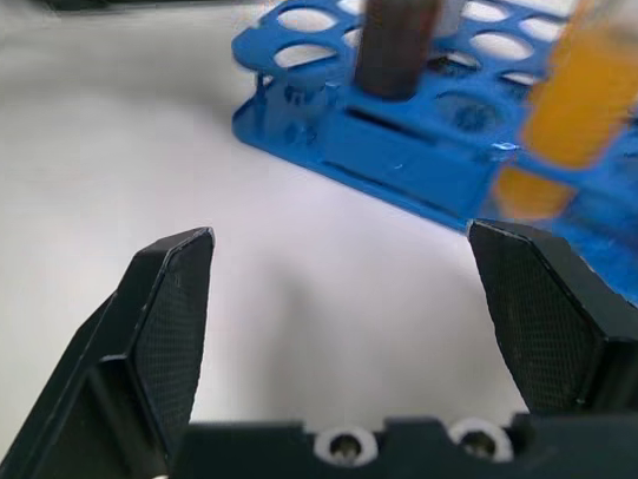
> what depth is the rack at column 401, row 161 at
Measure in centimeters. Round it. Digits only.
19
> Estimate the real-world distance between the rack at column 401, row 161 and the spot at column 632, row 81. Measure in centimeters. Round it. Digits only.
8
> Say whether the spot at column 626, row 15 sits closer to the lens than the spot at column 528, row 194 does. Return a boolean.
True
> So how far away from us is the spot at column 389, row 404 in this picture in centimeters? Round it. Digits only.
15
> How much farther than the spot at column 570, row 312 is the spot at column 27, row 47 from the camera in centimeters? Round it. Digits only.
19
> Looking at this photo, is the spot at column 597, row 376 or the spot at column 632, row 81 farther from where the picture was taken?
spot at column 632, row 81
